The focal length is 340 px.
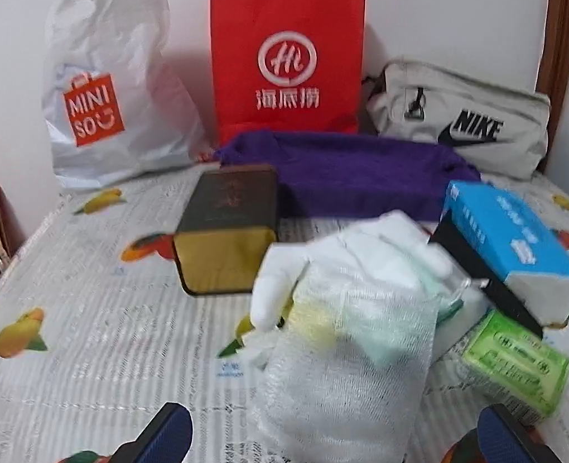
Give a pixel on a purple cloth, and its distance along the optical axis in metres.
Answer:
(352, 171), 0.473 metres

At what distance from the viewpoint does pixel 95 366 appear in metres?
0.213

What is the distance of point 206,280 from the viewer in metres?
0.268

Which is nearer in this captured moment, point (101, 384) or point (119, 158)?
point (101, 384)

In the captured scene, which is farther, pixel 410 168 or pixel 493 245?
pixel 410 168

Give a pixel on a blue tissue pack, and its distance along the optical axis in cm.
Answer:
[509,243], 23.1 cm

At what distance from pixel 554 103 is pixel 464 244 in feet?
2.378

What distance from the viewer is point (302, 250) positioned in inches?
8.63

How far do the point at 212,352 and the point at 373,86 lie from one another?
57.3 cm

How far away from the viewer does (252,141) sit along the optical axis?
1.698 ft

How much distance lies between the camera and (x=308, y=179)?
0.449 m

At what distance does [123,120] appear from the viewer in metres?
0.422

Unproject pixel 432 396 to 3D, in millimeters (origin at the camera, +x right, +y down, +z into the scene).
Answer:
(92, 101, 182)

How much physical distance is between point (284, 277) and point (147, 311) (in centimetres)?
13.6

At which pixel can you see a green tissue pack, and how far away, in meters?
[514, 362], 0.168 meters

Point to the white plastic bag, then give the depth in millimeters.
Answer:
(112, 86), 391 millimeters

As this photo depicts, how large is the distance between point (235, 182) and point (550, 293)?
28.3 cm

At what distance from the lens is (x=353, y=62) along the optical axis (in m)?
0.481

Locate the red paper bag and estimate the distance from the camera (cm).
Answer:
[285,65], 48.4 cm

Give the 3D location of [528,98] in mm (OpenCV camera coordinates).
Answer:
(430, -280, 490)

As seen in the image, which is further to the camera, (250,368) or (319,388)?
(250,368)

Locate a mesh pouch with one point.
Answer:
[348,395]

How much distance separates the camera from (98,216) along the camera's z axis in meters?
0.411
